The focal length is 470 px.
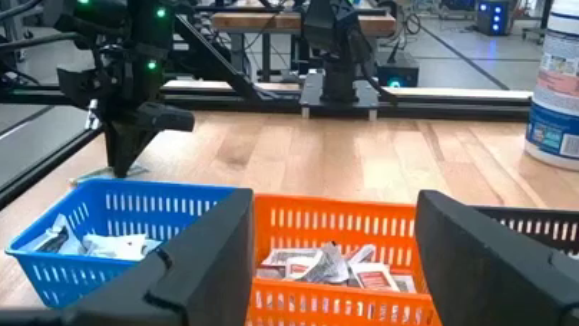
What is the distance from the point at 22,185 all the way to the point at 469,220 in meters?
0.556

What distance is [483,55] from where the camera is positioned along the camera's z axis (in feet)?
10.596

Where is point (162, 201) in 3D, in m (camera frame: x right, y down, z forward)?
(-0.112, 0.034, 0.411)

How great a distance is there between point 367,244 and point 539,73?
1.140 ft

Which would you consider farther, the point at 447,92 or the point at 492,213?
the point at 447,92

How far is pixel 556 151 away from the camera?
56.7cm

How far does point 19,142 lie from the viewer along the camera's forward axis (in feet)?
2.080

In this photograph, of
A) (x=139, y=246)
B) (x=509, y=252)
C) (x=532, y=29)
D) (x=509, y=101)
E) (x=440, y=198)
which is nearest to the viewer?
(x=509, y=252)

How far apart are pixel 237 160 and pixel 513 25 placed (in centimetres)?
400.8

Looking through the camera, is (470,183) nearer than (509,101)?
Yes

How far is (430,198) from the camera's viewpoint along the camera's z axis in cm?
9.9

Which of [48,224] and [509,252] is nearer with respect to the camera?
[509,252]

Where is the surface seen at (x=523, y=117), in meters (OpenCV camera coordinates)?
(0.364, -0.072, 0.724)

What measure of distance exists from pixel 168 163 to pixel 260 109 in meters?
0.226

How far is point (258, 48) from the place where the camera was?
169.4cm

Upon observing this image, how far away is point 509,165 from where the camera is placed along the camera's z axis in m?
0.589

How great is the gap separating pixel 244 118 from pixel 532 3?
3932 millimetres

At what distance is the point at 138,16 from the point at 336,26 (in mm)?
310

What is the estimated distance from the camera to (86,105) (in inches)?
19.07

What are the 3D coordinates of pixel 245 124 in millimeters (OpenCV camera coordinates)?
(-69, -61, 731)

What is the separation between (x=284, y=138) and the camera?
26.57 inches

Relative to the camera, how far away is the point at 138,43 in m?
0.474

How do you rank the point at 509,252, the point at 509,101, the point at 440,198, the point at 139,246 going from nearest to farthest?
the point at 509,252, the point at 440,198, the point at 139,246, the point at 509,101
